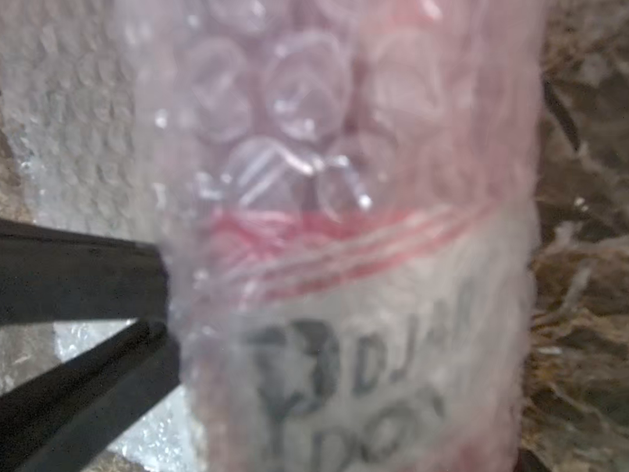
1. How much distance lies between the surface at 583,165 and the surface at 153,465, point to point?
19 cm
2. Which is the more faraway one, the surface at 7,334 or the surface at 53,414?
the surface at 7,334
3. Quick one: depth of the surface at 56,142?
16 cm
4. Give the depth of the surface at 583,165 relative to the camera.
7 cm
5. Tell me if the surface at 579,429 is farther away than the surface at 84,204. Yes or no?
no
